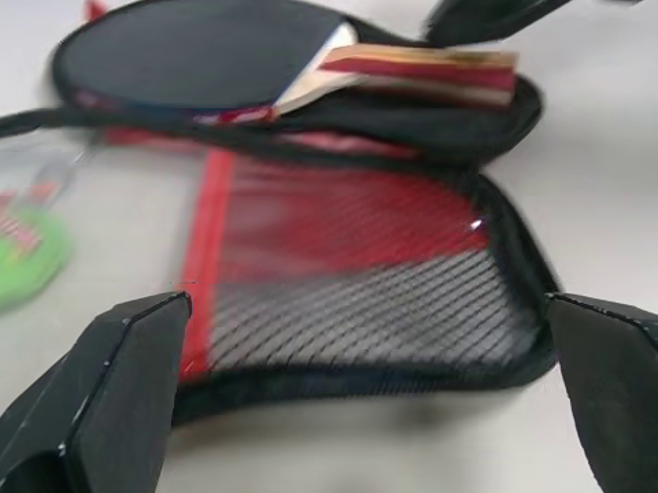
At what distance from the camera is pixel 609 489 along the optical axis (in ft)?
0.269

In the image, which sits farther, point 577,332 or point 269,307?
point 269,307

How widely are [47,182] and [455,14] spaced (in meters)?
0.184

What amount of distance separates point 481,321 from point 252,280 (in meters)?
0.075

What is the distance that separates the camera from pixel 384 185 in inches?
8.58

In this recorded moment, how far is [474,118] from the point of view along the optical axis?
247 millimetres

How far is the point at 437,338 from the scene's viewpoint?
0.539 ft

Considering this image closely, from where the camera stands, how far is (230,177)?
0.220m

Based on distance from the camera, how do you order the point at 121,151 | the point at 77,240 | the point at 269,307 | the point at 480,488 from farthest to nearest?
the point at 121,151, the point at 77,240, the point at 269,307, the point at 480,488

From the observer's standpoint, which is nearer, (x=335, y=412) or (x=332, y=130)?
(x=335, y=412)

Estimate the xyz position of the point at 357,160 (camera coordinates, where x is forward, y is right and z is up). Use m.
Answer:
(0.223, 0.011, 0.035)

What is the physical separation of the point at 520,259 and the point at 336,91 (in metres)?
0.145

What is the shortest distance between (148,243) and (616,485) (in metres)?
0.175

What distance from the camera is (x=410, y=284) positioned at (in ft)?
0.597

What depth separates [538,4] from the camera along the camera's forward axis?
0.192 m

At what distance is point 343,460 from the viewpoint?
0.141 m

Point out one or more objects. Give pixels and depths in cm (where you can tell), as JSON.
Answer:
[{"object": "table tennis paddle", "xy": [215, 55]}, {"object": "open case", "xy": [352, 281], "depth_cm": 18.2}]

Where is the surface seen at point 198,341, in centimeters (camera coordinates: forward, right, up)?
(15.7, -3.8, -2.8)
